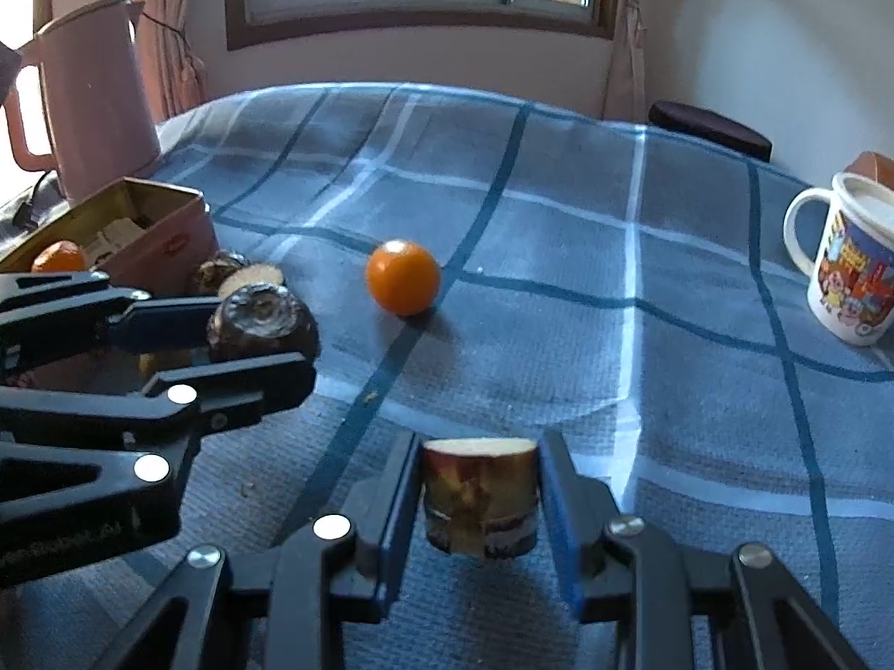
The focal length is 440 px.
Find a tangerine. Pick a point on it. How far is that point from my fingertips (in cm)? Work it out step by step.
Where the fingertips would meet: pixel (479, 452), depth ≈ 12.9 cm
Tangerine: pixel (404, 277), depth ≈ 20.2 cm
Forward = object depth - fingertip depth = 20.2 - 12.9 = 7.3 cm
Right of the fingertips ≈ -3.5 cm
Down from the fingertips ≈ -6.2 cm
Distance = √(forward² + right² + down²) = √(7.3² + (-3.5)² + (-6.2)²) = 10.2 cm
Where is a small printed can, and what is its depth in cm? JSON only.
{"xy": [479, 499], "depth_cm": 10.3}
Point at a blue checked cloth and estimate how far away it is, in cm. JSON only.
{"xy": [622, 296], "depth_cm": 23.1}
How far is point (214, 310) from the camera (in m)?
0.137
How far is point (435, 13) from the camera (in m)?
1.202
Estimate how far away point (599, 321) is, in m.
0.217
